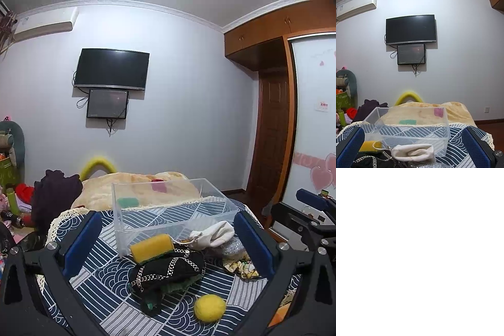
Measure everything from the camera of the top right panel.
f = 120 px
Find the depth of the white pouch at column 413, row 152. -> 21.4 centimetres.
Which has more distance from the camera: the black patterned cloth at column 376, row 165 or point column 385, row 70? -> Point column 385, row 70 lies farther out.
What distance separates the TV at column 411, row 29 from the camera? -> 154.5 centimetres.
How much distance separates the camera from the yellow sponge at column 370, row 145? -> That's 22.4 centimetres.
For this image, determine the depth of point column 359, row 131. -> Approximately 8.9 centimetres.
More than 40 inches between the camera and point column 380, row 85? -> Yep.
